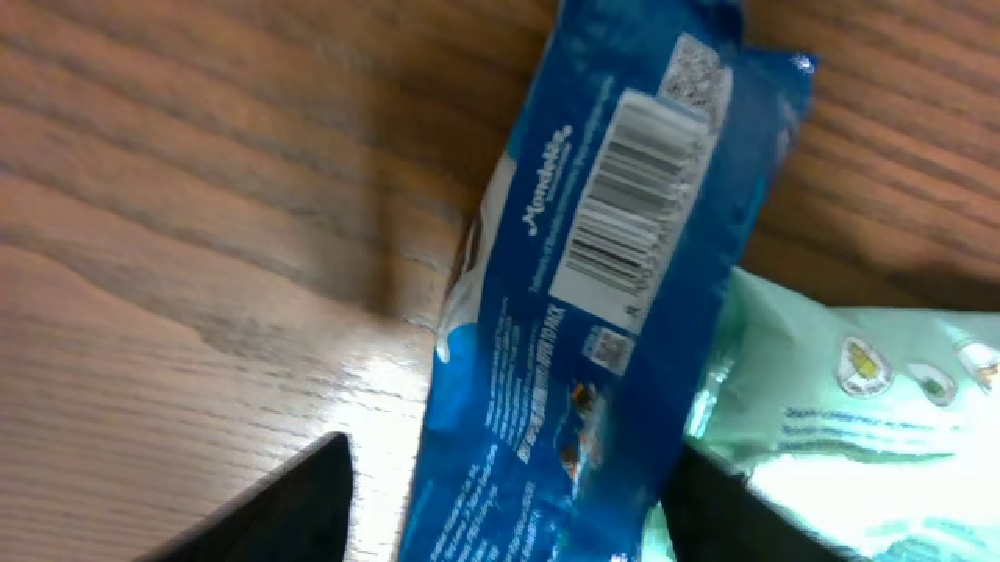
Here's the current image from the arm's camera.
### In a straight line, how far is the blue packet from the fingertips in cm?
6.6 cm

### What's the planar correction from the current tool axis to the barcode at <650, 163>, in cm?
2.5 cm to the right / 5.3 cm up

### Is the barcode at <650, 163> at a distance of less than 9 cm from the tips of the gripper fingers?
Yes

